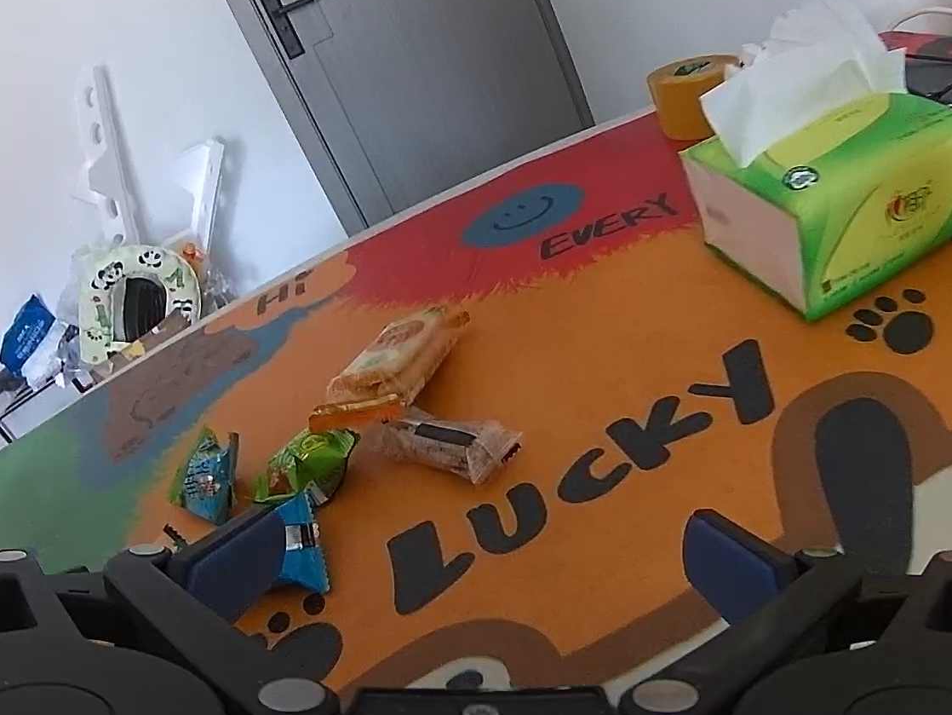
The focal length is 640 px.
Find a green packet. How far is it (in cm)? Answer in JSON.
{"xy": [306, 464], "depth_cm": 27.0}
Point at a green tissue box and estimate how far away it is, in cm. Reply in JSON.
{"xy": [846, 199], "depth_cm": 21.8}
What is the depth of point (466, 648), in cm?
19.5
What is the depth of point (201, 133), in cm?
168.5
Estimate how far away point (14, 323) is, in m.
1.693
